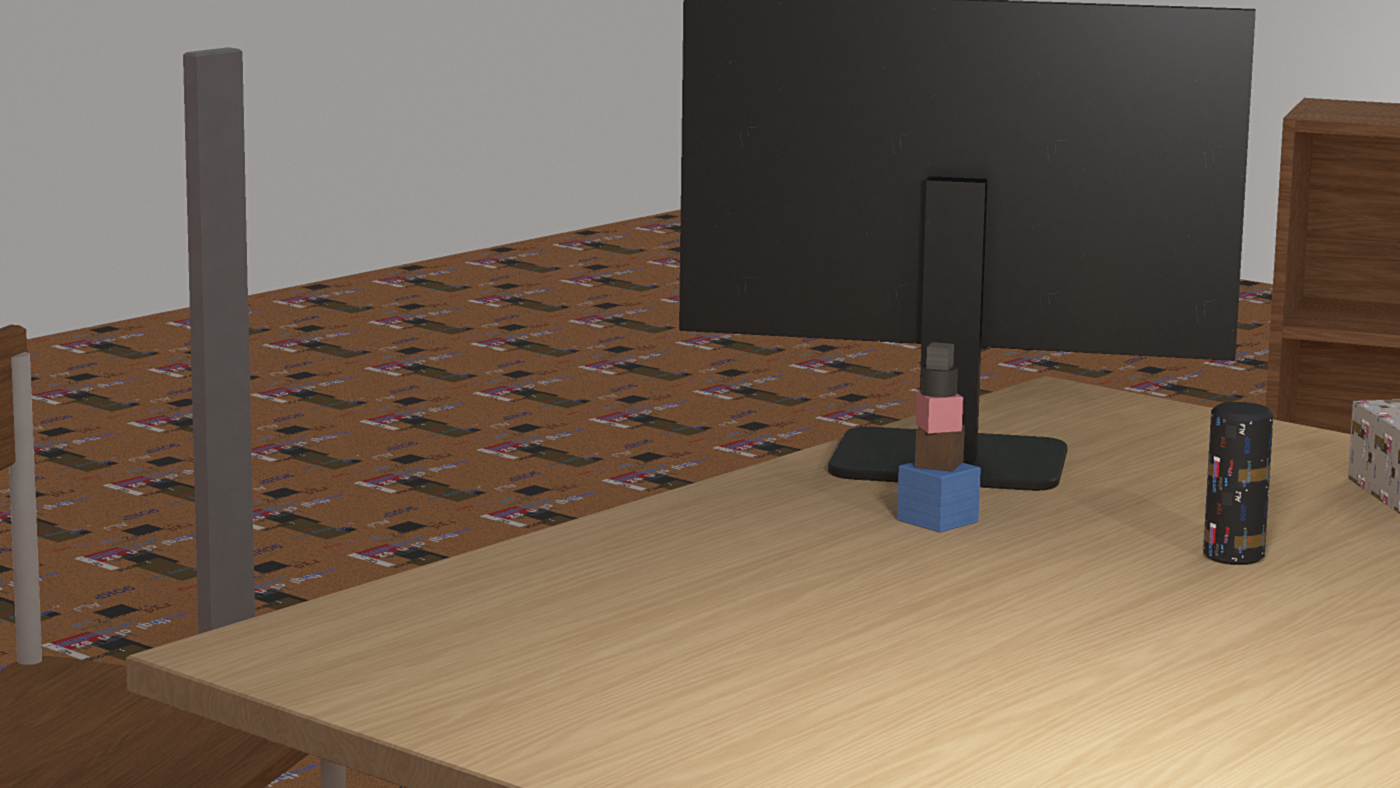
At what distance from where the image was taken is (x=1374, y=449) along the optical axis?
2808 mm

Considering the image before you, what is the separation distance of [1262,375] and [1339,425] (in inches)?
87.80

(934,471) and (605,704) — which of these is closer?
(605,704)

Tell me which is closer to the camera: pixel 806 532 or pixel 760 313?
pixel 806 532

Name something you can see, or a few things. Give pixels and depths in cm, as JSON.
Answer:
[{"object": "block", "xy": [938, 497], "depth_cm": 267.0}]

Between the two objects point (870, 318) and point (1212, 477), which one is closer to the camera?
point (1212, 477)

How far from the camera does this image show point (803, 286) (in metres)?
2.892

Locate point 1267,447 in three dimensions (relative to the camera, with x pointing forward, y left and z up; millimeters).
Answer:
(2574, -485, -46)

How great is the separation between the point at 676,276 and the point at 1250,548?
536.1cm

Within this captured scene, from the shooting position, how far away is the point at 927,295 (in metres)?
2.845

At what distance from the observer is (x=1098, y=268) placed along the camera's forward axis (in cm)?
283.6

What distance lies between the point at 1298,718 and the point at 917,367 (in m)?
4.723

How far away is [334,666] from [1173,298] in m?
0.944

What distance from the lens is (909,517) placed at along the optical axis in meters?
2.700

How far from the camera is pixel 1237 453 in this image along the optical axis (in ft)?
8.422

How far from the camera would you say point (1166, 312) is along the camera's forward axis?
2834 mm

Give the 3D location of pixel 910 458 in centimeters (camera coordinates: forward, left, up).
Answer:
(288.5, -20.2, -6.2)

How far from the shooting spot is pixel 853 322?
9.485 ft
